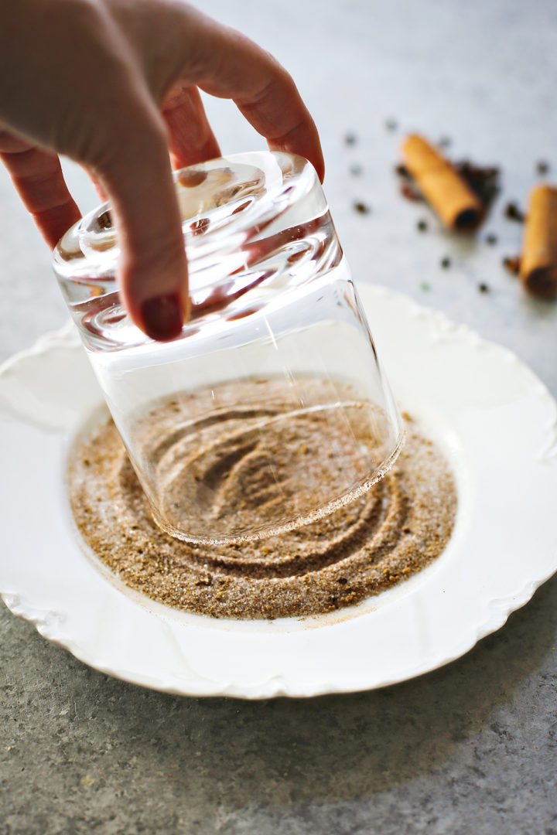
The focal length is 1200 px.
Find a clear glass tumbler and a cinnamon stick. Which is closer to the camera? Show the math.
Clear glass tumbler: pixel (241, 359), depth: about 32.6 cm
Cinnamon stick: pixel (442, 185), depth: about 49.6 cm
Depths: 32.6 < 49.6
Answer: clear glass tumbler
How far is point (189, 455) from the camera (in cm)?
34.5
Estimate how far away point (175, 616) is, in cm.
30.2
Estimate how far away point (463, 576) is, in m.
0.307
